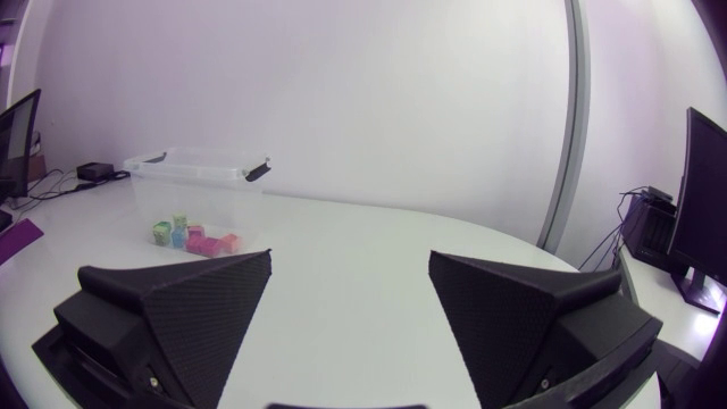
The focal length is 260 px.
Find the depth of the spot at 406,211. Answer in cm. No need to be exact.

77 centimetres

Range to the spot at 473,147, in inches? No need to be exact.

29 inches

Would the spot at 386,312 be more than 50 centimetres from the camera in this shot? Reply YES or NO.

NO

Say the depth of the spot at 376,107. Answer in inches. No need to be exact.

28 inches

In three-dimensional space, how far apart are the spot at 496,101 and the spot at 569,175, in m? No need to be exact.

0.32 metres

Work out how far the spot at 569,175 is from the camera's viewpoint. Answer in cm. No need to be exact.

51 centimetres

